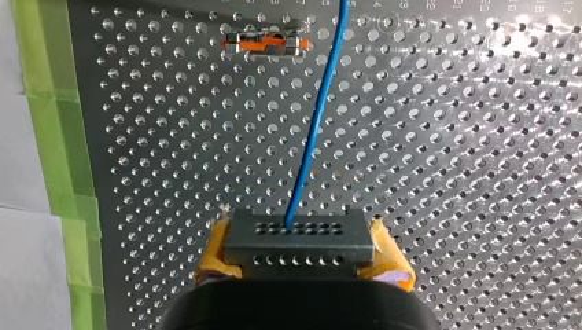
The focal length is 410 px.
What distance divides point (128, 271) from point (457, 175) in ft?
1.111

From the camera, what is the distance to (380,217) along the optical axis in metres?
0.387

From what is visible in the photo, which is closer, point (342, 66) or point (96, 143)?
point (342, 66)

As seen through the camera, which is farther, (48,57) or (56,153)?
(56,153)

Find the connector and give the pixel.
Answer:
[299, 234]

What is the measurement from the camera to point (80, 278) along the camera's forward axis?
443 millimetres

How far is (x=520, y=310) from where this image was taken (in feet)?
1.326

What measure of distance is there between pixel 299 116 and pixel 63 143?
0.223 m

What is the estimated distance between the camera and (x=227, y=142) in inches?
14.64

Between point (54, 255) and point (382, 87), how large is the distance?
37.3 cm

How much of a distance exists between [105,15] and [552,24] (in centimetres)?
35.3

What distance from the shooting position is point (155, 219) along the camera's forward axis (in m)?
0.407

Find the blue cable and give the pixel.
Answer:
(316, 124)

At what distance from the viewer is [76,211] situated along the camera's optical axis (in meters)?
0.413

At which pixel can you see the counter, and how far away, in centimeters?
(445, 171), 36.5 centimeters

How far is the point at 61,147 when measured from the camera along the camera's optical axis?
390mm

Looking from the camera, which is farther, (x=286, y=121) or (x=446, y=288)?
(x=446, y=288)

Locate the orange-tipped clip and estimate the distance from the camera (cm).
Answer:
(265, 46), 18.6 cm

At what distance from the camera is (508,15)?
0.314 metres

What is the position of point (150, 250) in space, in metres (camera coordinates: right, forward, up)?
(-0.145, 0.421, -0.075)

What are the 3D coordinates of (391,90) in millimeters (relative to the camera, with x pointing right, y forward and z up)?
(82, 343, 72)
